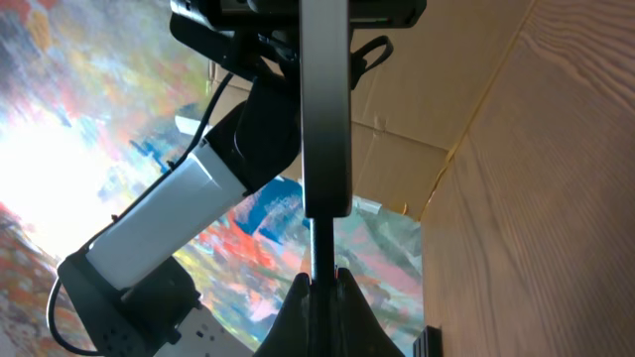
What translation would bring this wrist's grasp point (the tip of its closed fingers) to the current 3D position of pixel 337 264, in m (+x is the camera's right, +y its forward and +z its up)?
(0.074, 0.918, -0.240)

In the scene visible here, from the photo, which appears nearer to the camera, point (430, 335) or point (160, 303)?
point (160, 303)

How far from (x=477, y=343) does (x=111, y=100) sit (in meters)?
1.022

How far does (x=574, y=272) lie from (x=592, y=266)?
19 mm

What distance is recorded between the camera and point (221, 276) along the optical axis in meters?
1.192

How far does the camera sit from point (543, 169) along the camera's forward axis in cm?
37.1

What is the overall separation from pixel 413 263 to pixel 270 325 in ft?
2.199

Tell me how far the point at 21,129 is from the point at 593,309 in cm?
146.9

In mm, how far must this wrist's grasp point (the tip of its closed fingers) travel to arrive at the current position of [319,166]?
42

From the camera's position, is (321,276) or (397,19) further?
(397,19)

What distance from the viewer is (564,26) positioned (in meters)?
0.427

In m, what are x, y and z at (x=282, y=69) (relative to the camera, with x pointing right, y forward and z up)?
(-0.021, 0.214, 0.071)

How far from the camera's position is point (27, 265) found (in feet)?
4.978

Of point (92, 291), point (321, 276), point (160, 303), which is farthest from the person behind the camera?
point (160, 303)

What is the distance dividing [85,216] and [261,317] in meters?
0.775

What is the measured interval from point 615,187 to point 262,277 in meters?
1.035

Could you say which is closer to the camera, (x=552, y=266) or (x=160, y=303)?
(x=552, y=266)

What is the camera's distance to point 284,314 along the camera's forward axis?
68 mm

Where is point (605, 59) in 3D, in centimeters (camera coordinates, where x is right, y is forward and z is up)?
(29.7, 32.6, 12.0)

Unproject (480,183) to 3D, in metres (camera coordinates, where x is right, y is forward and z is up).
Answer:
(0.274, 0.528, -0.012)

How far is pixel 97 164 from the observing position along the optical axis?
1.048 metres

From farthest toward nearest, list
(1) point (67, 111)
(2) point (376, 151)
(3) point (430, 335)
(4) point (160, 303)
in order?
(1) point (67, 111)
(2) point (376, 151)
(3) point (430, 335)
(4) point (160, 303)

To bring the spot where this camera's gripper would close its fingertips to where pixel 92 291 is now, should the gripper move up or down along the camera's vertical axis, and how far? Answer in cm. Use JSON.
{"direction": "down", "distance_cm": 6.7}

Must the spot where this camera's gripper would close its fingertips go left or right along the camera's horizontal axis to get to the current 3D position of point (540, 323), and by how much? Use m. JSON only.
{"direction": "right", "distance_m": 0.212}

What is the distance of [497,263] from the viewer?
40.5 centimetres

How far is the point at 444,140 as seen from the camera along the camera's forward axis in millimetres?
711

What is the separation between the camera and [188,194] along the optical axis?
252 mm
